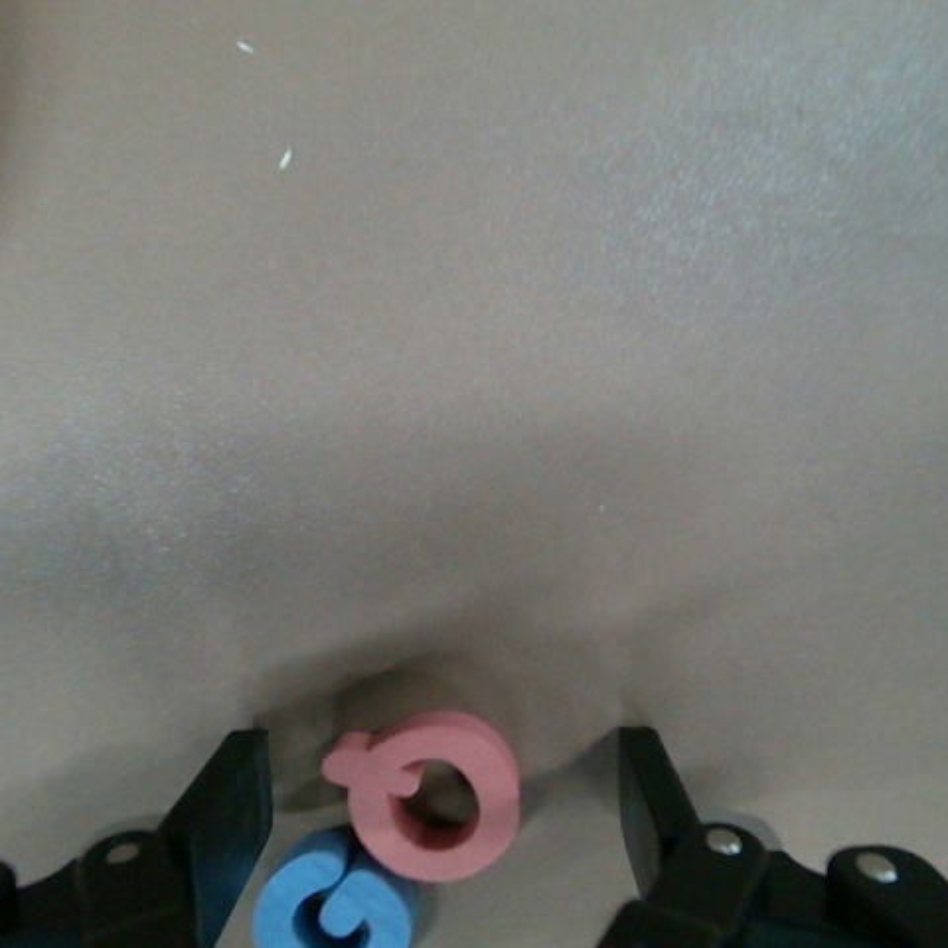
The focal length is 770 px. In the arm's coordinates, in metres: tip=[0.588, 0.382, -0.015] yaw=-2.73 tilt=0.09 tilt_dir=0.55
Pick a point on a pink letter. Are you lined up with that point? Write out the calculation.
Pink letter: at (431, 792)
Spot straight below the gripper: (444, 755)
Gap right in the picture ≈ -0.001 m
Gap up in the picture ≈ -0.002 m
Picture right, in the arm's axes = (cos(yaw), sin(yaw)) = (cos(-2.73), sin(-2.73)) = (-0.916, -0.400)
Picture up, in the arm's axes = (-sin(yaw), cos(yaw)) = (0.400, -0.916)
Move = gap right × picture right + gap up × picture up = -0.001 × (-0.916, -0.400) + (-0.002) × (0.400, -0.916) = (0.000, 0.002) m
Target = tip + move = (0.588, 0.382) + (0.000, 0.002) = (0.588, 0.384) m
Length of the move = √(0.000² + 0.002²) = 0.002 m
Lined up (within 0.02 m)? 0.002 < 0.02, so yes
